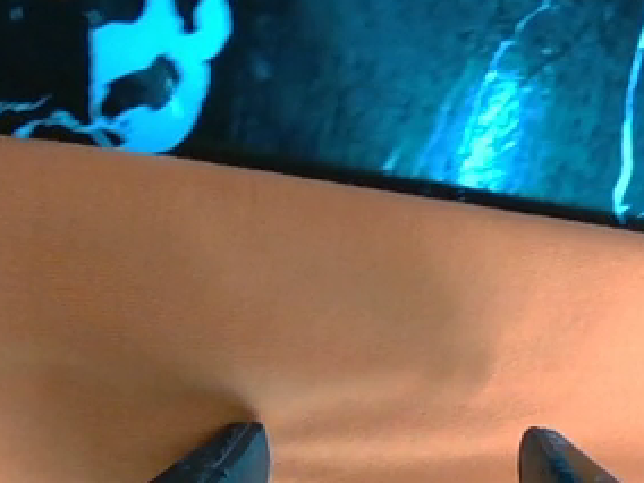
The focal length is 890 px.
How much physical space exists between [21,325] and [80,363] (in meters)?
0.010

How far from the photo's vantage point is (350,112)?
0.433 ft

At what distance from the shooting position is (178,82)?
12.2 centimetres

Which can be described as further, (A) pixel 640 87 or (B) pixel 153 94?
(A) pixel 640 87

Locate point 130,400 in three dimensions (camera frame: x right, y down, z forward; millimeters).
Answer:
(-30, 25, 138)

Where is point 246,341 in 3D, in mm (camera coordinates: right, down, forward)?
(-12, 16, 139)

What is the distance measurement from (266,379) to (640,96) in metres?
0.078

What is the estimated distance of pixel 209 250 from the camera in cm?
13.2

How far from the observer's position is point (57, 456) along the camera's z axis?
5.46 inches

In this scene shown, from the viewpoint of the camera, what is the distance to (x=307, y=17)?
0.124 meters

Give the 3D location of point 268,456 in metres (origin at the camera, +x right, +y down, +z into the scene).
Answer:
(-0.009, 0.037, 0.151)

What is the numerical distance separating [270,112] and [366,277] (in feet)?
0.103

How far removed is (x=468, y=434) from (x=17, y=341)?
8.1 centimetres

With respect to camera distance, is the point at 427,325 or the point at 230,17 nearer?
the point at 230,17

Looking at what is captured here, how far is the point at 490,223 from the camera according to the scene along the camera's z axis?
148 millimetres

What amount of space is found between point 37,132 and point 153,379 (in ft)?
0.135

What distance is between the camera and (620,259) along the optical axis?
0.527 ft

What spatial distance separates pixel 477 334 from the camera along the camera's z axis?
0.154 m

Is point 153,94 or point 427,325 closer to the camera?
point 153,94

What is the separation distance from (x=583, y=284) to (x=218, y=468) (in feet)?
0.252

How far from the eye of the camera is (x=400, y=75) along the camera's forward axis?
132 millimetres
